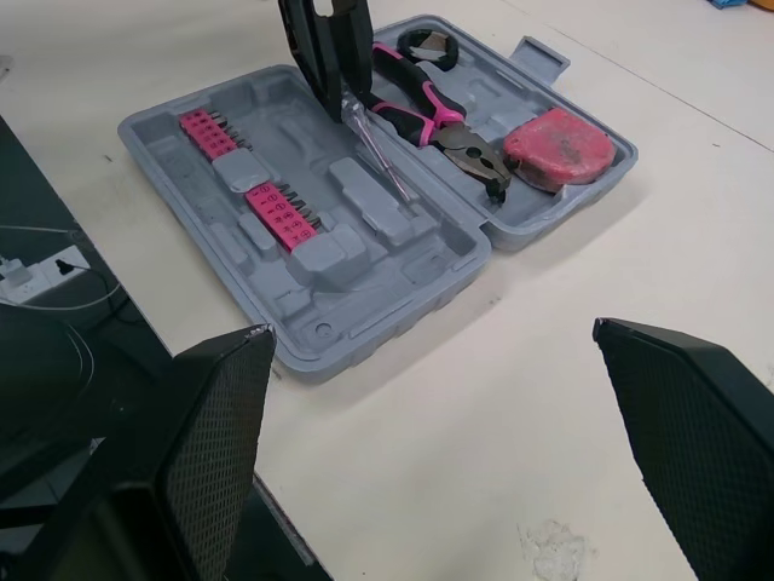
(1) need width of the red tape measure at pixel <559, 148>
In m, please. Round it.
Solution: 0.06
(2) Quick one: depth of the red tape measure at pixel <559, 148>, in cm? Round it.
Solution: 29
